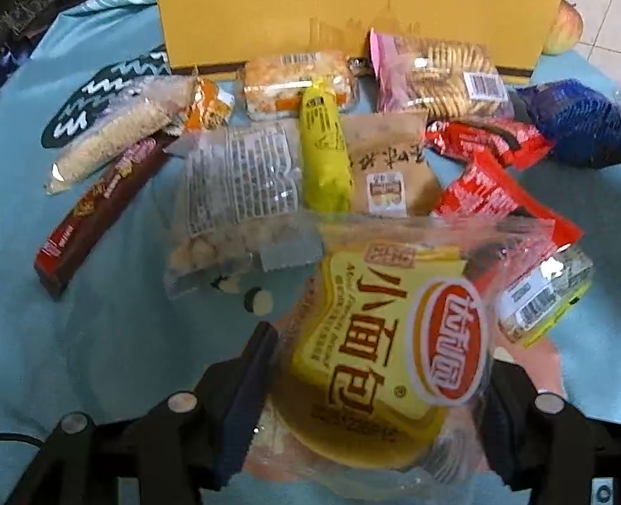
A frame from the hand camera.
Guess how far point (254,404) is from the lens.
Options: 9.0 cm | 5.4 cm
9.0 cm

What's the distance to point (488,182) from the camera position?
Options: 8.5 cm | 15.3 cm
15.3 cm

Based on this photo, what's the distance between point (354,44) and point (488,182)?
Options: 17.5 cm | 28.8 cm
17.5 cm

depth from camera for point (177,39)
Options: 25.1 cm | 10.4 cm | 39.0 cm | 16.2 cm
25.1 cm

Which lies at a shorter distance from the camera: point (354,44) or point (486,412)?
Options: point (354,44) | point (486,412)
point (486,412)

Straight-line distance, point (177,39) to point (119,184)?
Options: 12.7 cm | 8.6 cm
12.7 cm

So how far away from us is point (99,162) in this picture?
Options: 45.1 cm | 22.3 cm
22.3 cm

